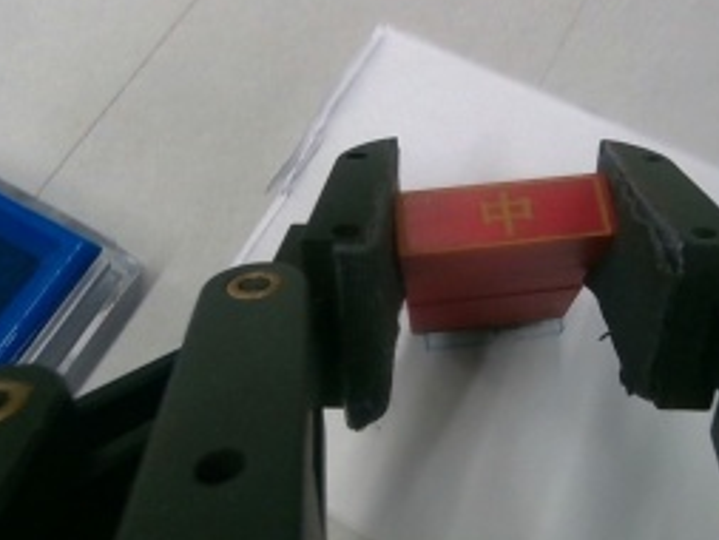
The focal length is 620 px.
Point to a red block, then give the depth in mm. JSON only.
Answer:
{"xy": [498, 251], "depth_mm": 97}

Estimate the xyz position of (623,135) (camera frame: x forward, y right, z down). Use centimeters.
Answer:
(14.1, 6.4, -3.3)

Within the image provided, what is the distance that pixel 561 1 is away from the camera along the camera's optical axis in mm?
155

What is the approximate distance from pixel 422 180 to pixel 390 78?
1.16 inches

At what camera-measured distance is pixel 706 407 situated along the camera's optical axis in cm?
8.4

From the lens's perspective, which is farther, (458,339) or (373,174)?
(458,339)

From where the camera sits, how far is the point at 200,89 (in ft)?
0.52

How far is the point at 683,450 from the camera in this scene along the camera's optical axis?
11.8 centimetres

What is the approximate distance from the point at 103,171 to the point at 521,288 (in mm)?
103

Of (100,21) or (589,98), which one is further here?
(100,21)

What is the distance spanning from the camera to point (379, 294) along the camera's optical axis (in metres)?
0.09

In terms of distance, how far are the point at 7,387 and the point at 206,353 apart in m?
0.02

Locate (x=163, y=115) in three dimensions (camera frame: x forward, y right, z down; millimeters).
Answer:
(158, -47, -38)

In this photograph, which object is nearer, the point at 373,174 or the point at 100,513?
the point at 100,513

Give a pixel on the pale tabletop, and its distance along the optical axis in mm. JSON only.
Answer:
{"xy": [66, 24], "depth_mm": 170}

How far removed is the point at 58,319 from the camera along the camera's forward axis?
0.427ft

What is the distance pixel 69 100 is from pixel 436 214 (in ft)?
0.36

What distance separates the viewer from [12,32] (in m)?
0.17

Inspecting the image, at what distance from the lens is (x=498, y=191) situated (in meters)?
0.10
